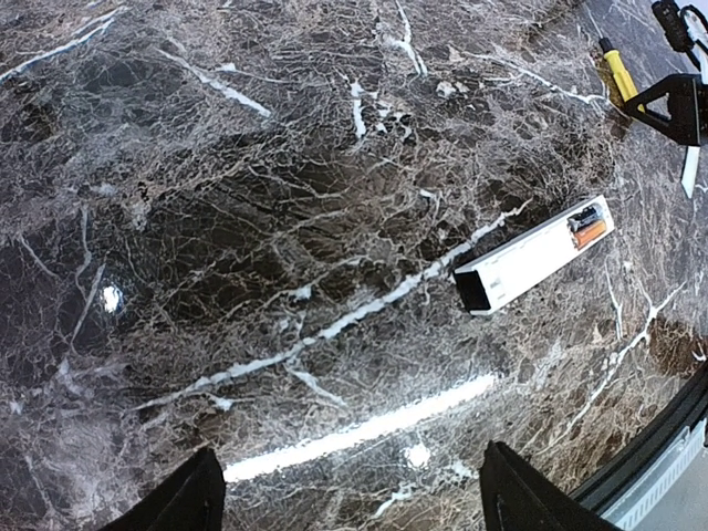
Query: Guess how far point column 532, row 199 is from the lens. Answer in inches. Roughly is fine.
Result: About 10 in.
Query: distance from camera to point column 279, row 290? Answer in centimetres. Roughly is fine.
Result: About 19 cm.
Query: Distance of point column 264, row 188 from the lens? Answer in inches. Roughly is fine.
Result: About 8 in.
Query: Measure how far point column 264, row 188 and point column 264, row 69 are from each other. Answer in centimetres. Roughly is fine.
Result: About 8 cm.
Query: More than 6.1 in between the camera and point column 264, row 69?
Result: Yes.
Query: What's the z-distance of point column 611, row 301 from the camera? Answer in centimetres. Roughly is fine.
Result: About 26 cm.
